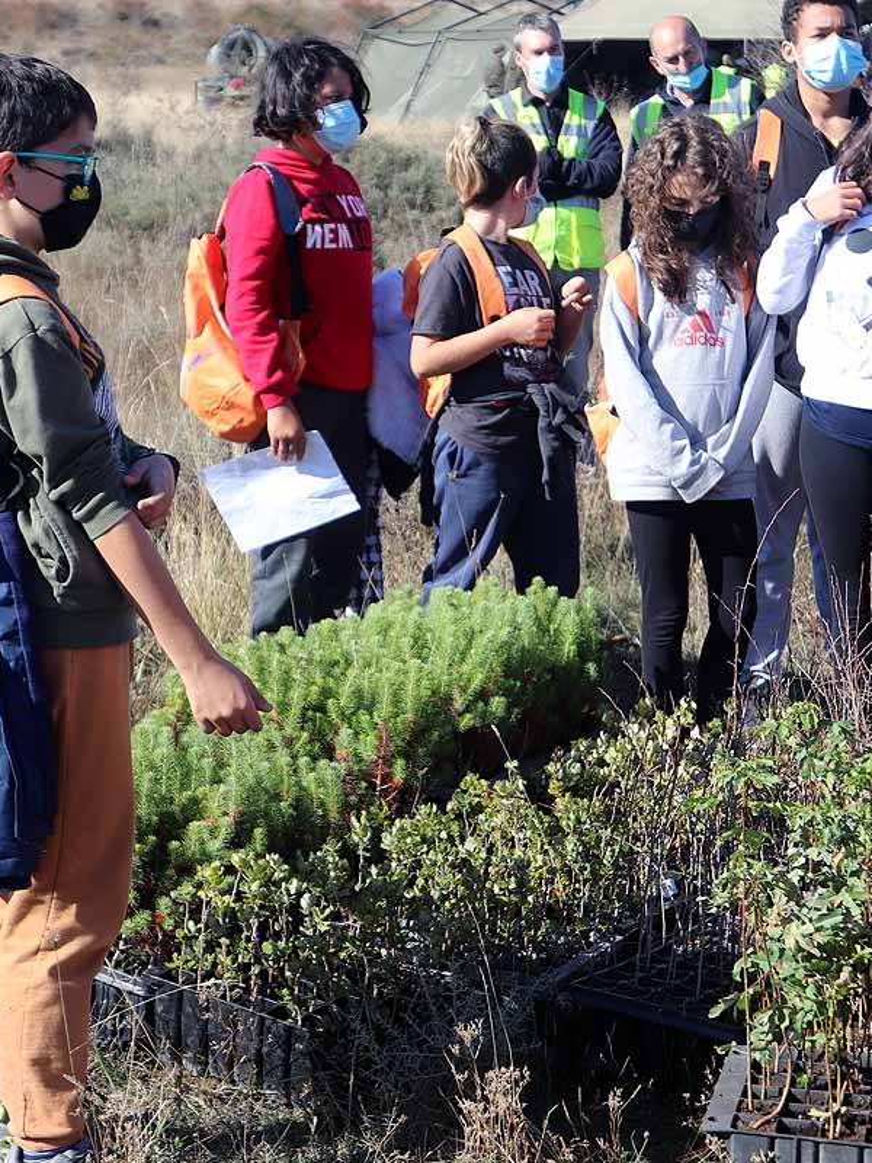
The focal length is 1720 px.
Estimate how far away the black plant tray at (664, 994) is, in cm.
370.4
